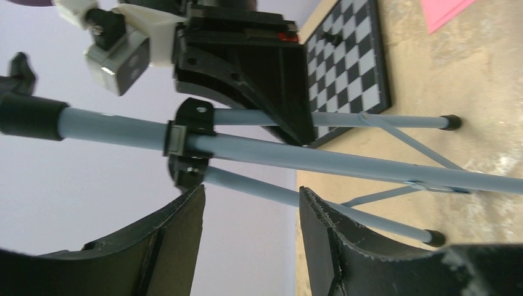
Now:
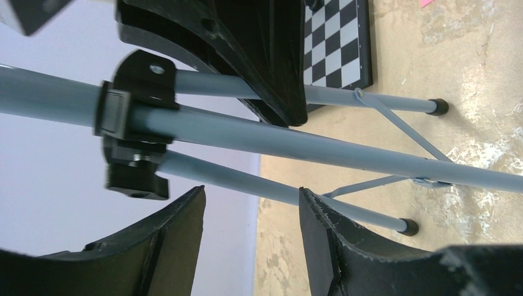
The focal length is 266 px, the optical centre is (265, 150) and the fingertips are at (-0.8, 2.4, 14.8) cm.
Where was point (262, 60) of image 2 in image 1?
[277, 96]
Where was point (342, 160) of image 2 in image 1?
[336, 167]
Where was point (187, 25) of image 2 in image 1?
[221, 78]
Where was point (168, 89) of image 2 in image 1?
[209, 122]
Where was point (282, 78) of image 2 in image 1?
[293, 108]
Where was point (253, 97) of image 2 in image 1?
[272, 124]
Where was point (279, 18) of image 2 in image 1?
[287, 67]
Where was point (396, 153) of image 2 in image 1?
[384, 160]
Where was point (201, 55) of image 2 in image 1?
[232, 97]
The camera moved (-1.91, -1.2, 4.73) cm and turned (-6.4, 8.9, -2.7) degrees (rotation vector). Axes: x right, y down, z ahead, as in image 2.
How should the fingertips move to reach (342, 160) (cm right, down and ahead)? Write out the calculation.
In image 1: (336, 167)
Lens distortion: small
Corrected for the turn = (336, 167) rotated by (6.4, -8.9, 2.7) degrees = (293, 139)
Parallax in x = 293 − 342 = -49 px
Pixels from centre = 293 − 265 = 28 px
Depth = (focal length × move right − pixels from centre × move ahead) / parallax = (266 × (-1.91) − 28 × 4.73) / (-49) = (-508.06 − 132.44) / (-49) = -640.5 / (-49) = 13.1 cm
Right of the camera = (x − centre x) × depth / focal length = (342 − 265) × 13.1 / 266 = 3.8 cm
Down from the camera = (y − centre y) × depth / focal length = (160 − 150) × 13.1 / 266 = 0.5 cm
From the fingertips = (right, down, depth) − fingertips = (3.8, 0.5, 13.1) − (-0.8, 2.4, 14.8) = (4.6, -1.9, -1.7) cm
Between the fingers? no
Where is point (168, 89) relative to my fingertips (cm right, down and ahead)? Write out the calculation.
In image 1: (209, 122)
Lens distortion: small
Corrected for the turn = (209, 122) rotated by (6.4, -8.9, 2.7) degrees = (165, 86)
Parallax in x = 165 − 168 = -3 px, too small to triangulate
Estimated depth ≈ 12.9 cm
Right of the camera = (x − centre x) × depth / focal length = (168 − 265) × 12.9 / 266 = -4.7 cm
Down from the camera = (y − centre y) × depth / focal length = (89 − 150) × 12.9 / 266 = -3.0 cm
From the fingertips = (right, down, depth) − fingertips = (-4.7, -3.0, 12.9) − (-0.8, 2.4, 14.8) = (-3.9, -5.4, -1.9) cm
Between the fingers? no
